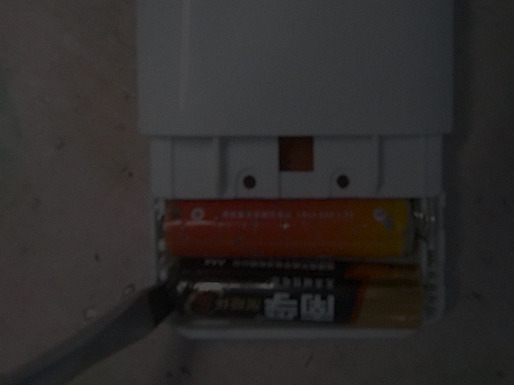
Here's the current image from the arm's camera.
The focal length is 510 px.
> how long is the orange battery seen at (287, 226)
43 mm.
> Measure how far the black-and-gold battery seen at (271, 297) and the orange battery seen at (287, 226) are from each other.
13 mm.
